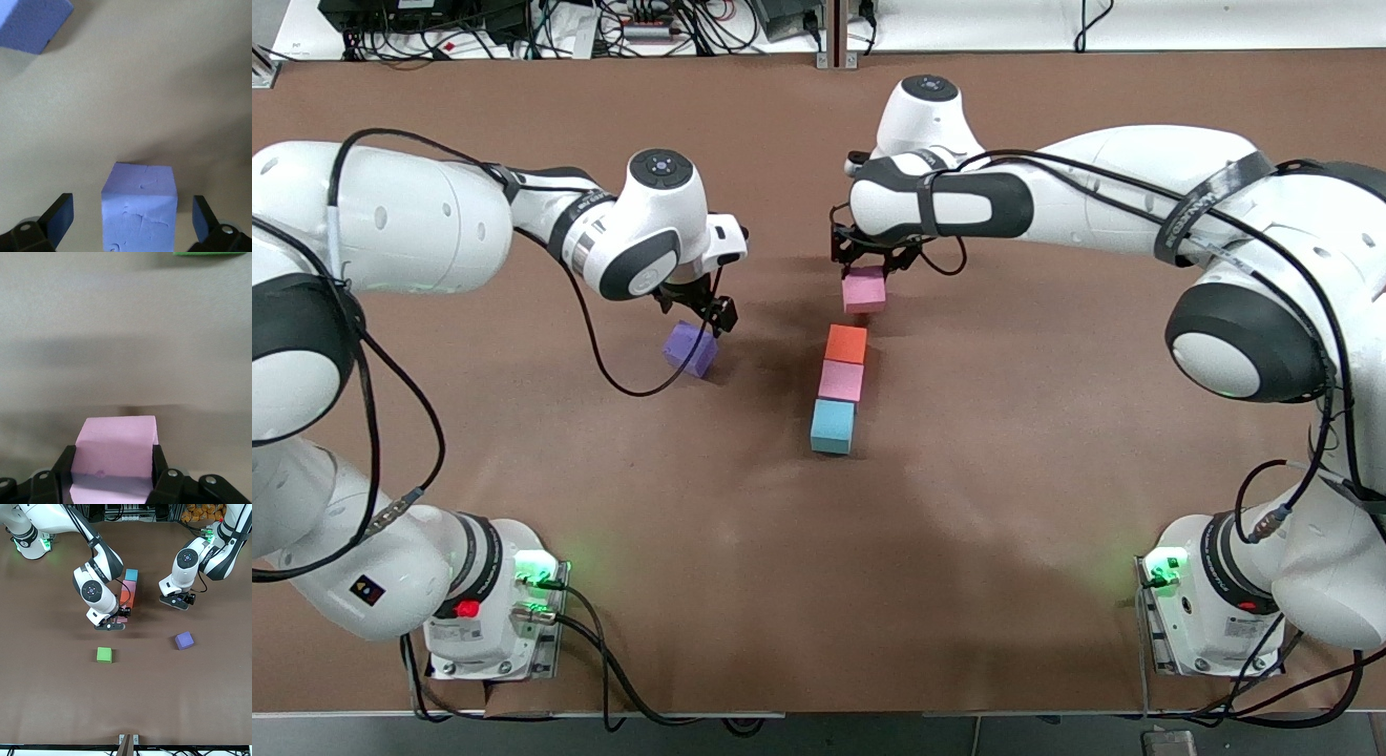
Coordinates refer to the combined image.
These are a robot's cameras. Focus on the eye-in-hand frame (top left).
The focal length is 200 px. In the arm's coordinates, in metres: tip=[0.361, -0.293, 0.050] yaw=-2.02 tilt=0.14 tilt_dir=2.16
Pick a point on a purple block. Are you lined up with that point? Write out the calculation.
Purple block: at (141, 210)
Going straight down, the gripper lands at: (133, 205)
Offset right in the picture: about 0.006 m
Offset up in the picture: about -0.004 m
Picture right, in the arm's axes = (cos(yaw), sin(yaw)) = (cos(-2.02), sin(-2.02)) = (-0.434, -0.901)
Picture up, in the arm's axes = (-sin(yaw), cos(yaw)) = (0.901, -0.434)
Move = offset right * picture right + offset up * picture up = 0.006 * (-0.434, -0.901) + (-0.004) * (0.901, -0.434) = (-0.006, -0.004) m
Goal = tip + move = (0.361, -0.293) + (-0.006, -0.004) = (0.355, -0.297) m
Distance to move = sqrt((-0.006)^2 + (-0.004)^2) = 0.007 m
Lined up (within 0.02 m)? 0.007 < 0.02, so yes
